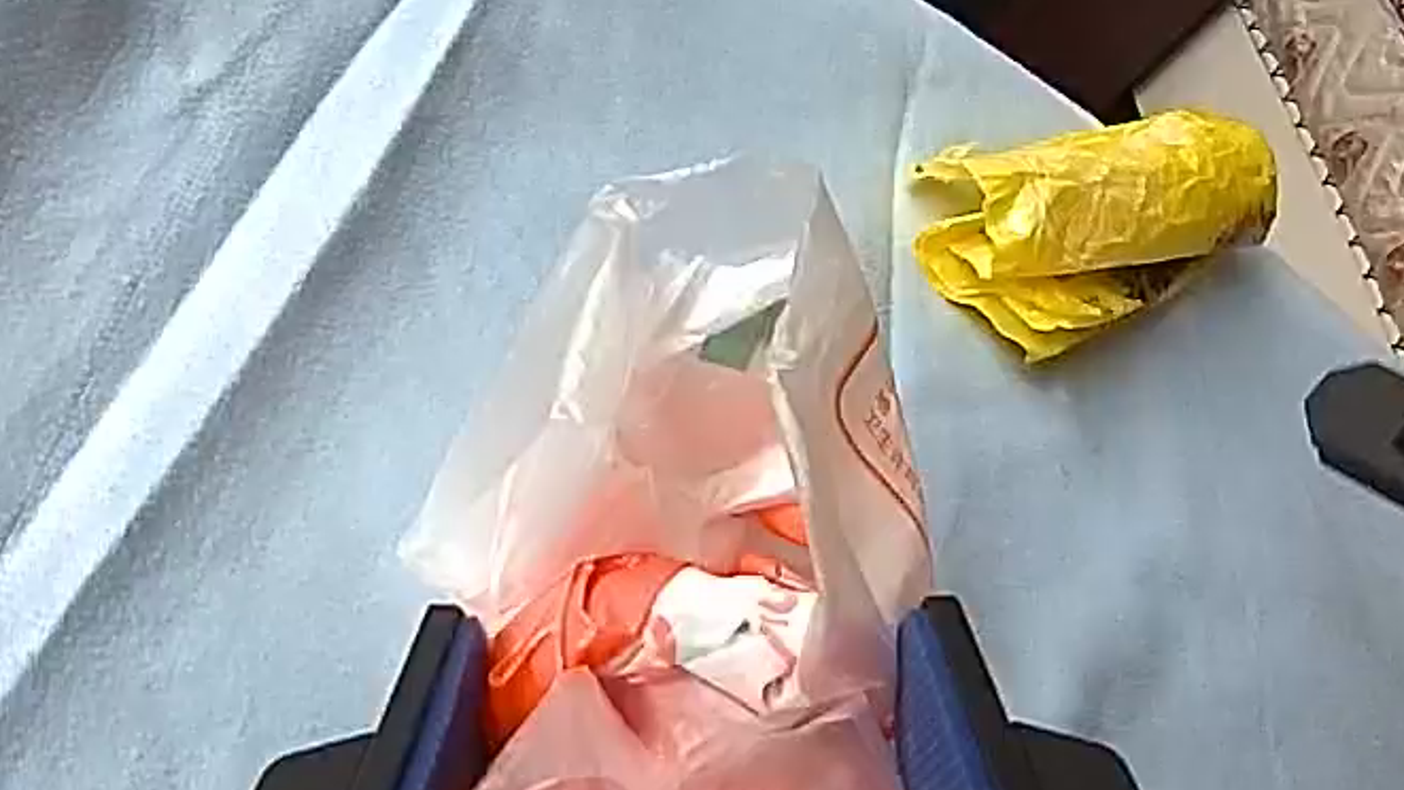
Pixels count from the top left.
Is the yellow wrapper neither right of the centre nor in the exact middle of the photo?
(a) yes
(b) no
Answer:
b
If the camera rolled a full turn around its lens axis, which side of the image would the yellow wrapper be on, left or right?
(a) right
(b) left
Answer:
a
